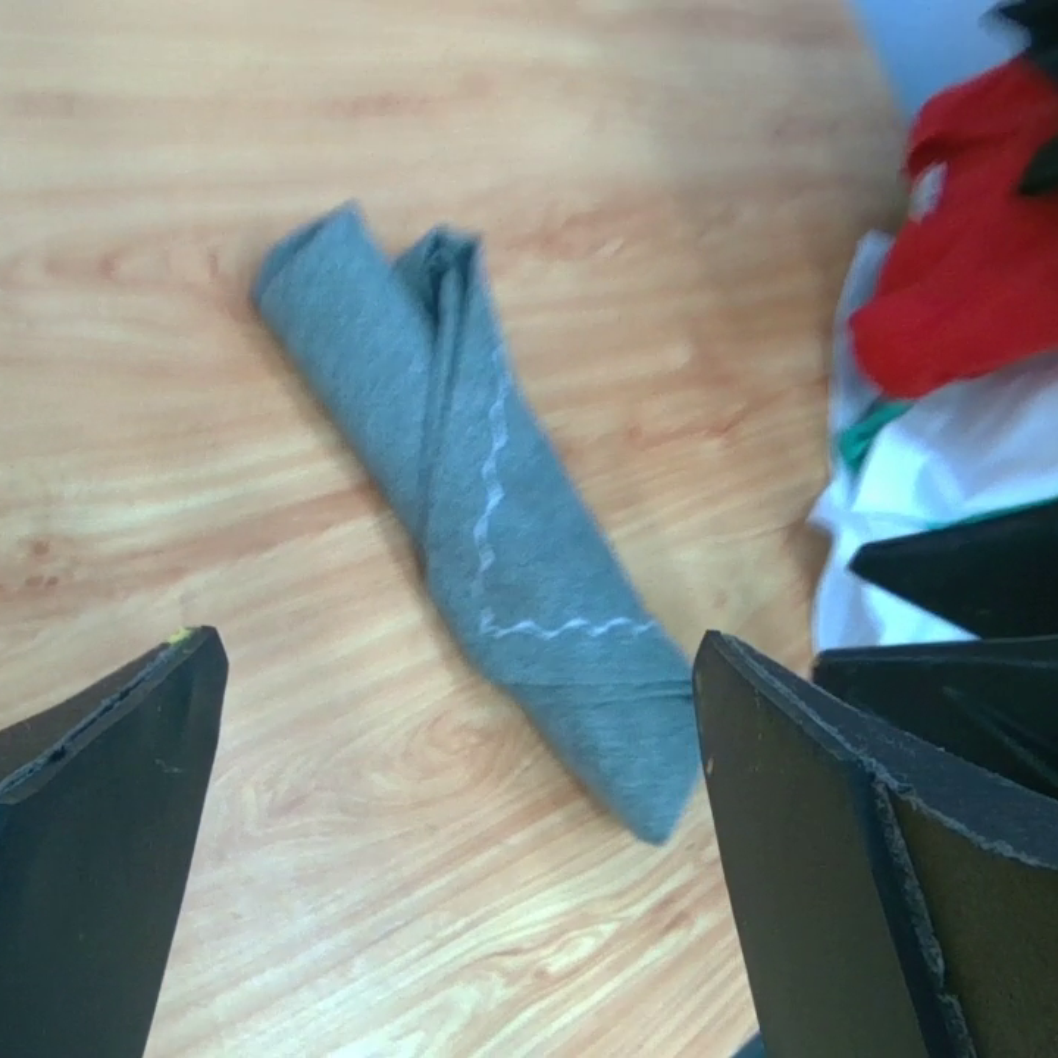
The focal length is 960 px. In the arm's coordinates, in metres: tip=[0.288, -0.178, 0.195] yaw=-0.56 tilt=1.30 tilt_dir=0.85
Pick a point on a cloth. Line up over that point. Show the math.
Cloth: pixel (387, 328)
Where the gripper would land: (162, 786)
Gap right in the image ≈ 0.050 m
Gap up in the image ≈ 0.161 m
Image right, in the arm's axes = (cos(yaw), sin(yaw)) = (cos(-0.56), sin(-0.56)) = (0.847, -0.531)
Image up, in the arm's axes = (-sin(yaw), cos(yaw)) = (0.531, 0.847)
Move = gap right × image right + gap up × image up = 0.050 × (0.847, -0.531) + 0.161 × (0.531, 0.847) = (0.128, 0.110) m
Target = tip + move = (0.288, -0.178) + (0.128, 0.110) = (0.416, -0.068) m
Length of the move = √(0.128² + 0.110²) = 0.169 m
Lined up before moving (within 0.02 m)? 0.169 ≥ 0.02, so no
